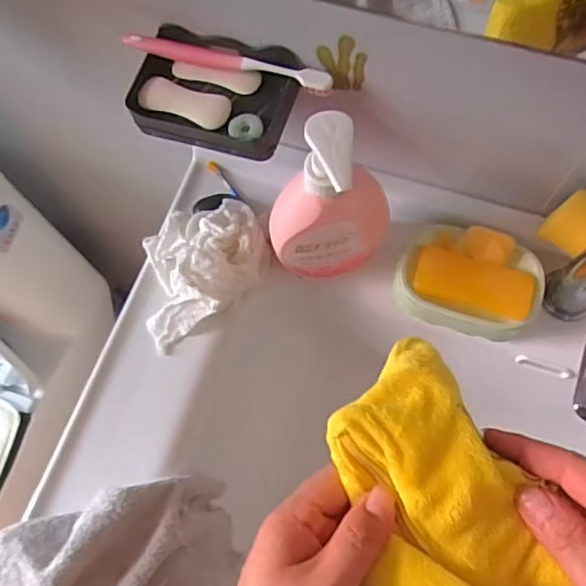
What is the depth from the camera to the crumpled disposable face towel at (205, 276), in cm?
55.6
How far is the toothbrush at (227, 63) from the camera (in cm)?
49.5
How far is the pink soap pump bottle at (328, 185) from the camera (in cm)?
47.5
